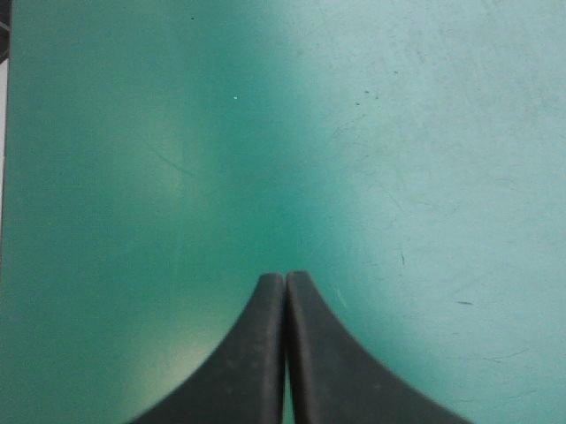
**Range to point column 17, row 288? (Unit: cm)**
~40cm

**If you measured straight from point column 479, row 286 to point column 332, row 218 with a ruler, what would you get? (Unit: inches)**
~5in

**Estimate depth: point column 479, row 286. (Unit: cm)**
~31cm

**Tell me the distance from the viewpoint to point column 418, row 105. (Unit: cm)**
~36cm

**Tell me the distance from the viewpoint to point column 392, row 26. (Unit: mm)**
~388mm

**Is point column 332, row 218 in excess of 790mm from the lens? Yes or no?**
No

